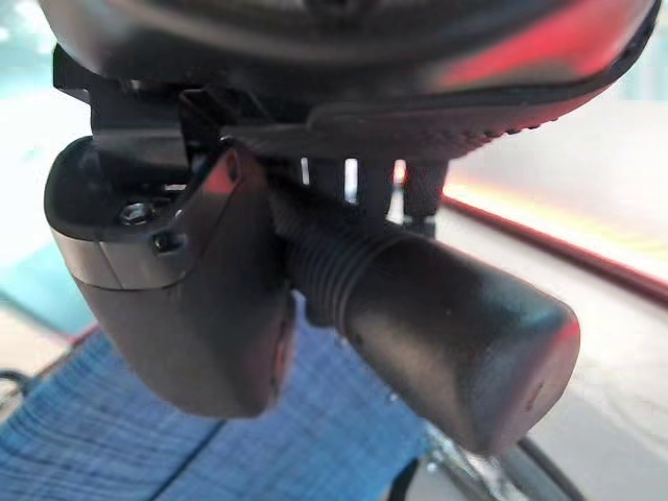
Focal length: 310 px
So how far away from us is pixel (x=522, y=326) in this picture? Tell me briefly.
0.06 m.
How far back from the lens is pixel (x=550, y=328)? Tell me briefly.
Looks like 0.06 m.
If I drew a straight line from pixel (x=550, y=328) to pixel (x=363, y=336), how long would it be? Tell me briefly.
Estimated: 0.04 m.
Could you estimate how far pixel (x=396, y=334) is from the camera? Tell me briefly.
It's roughly 0.07 m from the lens.
i need the depth for pixel (x=206, y=336)
Tell me briefly.
Pixel (x=206, y=336) sits about 0.07 m away.
